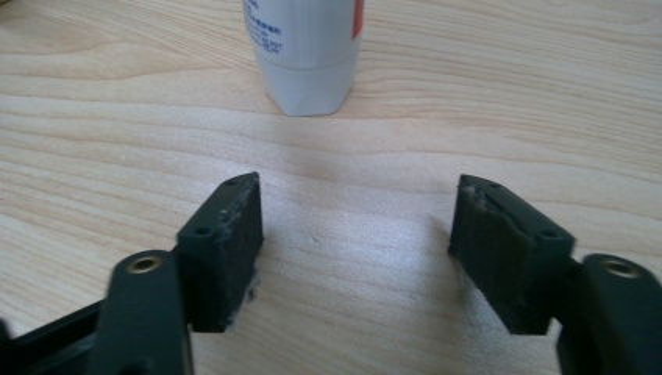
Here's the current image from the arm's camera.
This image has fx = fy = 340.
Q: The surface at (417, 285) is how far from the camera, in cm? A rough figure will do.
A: approximately 10 cm
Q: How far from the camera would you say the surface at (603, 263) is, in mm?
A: approximately 61 mm
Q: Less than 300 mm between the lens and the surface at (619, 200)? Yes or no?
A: yes
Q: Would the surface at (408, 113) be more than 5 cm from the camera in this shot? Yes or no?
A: yes
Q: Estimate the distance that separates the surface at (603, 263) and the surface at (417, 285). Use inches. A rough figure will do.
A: approximately 2 in
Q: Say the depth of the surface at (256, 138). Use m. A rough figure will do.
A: approximately 0.13 m
